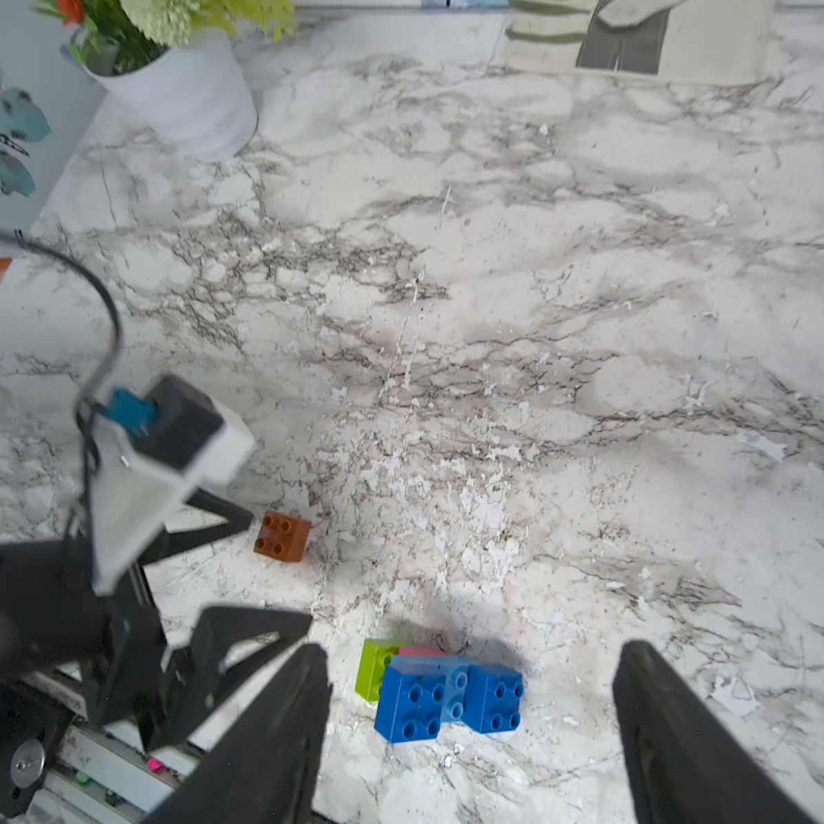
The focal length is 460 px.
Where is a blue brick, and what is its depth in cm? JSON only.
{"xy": [495, 688], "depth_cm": 28.5}
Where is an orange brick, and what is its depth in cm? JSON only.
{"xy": [285, 533], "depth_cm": 35.4}
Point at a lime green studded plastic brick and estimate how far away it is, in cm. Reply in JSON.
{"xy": [376, 650], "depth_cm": 30.4}
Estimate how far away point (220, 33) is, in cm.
43.6
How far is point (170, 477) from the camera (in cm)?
20.9
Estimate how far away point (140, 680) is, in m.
0.213
